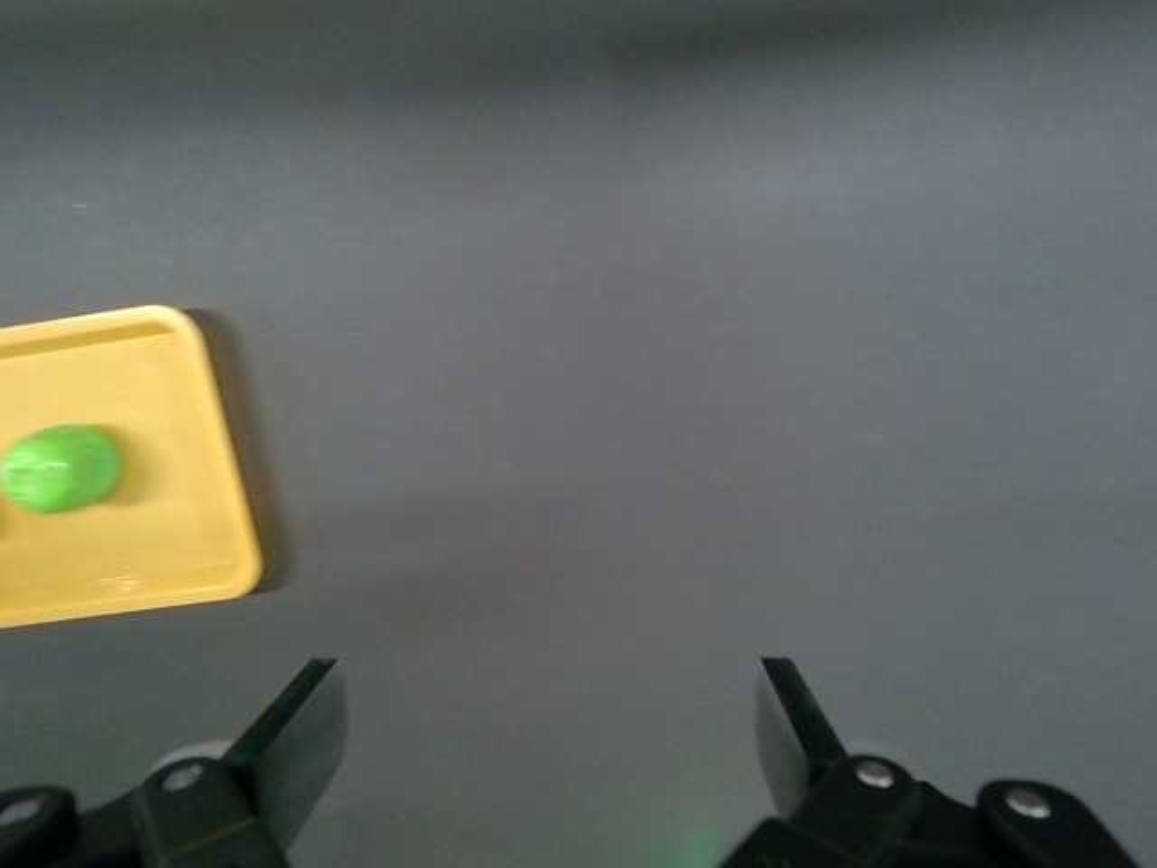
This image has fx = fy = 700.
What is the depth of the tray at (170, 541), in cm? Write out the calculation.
Actual size ≈ 26.7 cm
Edge pixels: (95, 314), (133, 610)
Size in the image = √((133 − 95)² + (610 − 314)²) = 298 px
Distance = focal length × actual size / size in the image = 700 × 26.7 / 298 = 62.7 cm
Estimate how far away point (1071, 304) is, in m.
0.57
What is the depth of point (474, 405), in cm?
60.5
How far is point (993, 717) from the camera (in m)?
0.66
